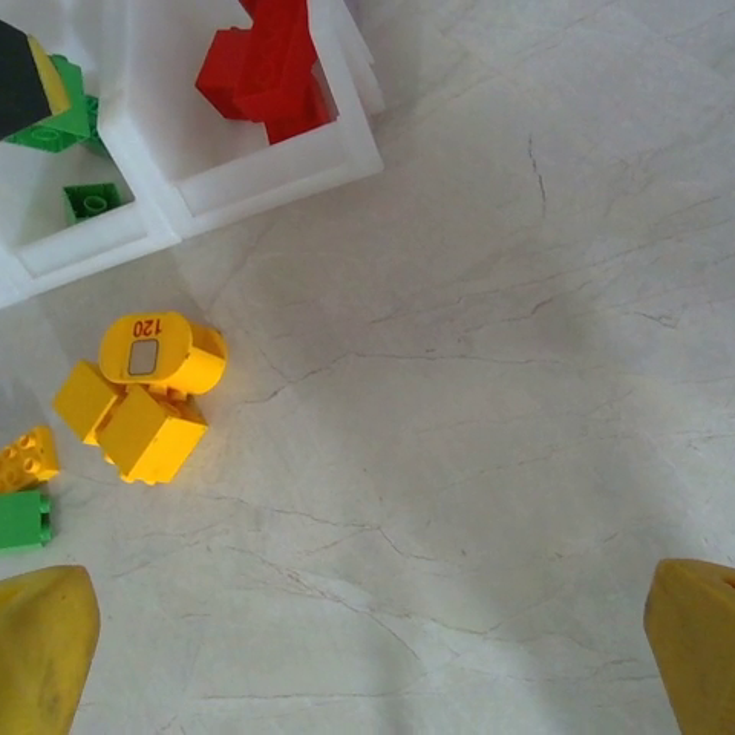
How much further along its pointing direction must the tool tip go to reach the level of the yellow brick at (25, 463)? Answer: 22.7 cm more.
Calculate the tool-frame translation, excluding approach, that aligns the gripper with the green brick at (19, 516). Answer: In the gripper's own frame, pointing the fingers straight at the green brick at (19, 516) calls for a shift of 19.9 cm to the left and 15.5 cm down.
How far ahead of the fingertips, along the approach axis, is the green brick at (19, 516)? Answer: 20.2 cm or so.
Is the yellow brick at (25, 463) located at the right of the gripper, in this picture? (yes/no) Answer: no
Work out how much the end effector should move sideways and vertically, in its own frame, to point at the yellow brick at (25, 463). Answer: You'd move 20.3 cm to the left and 13.6 cm down.
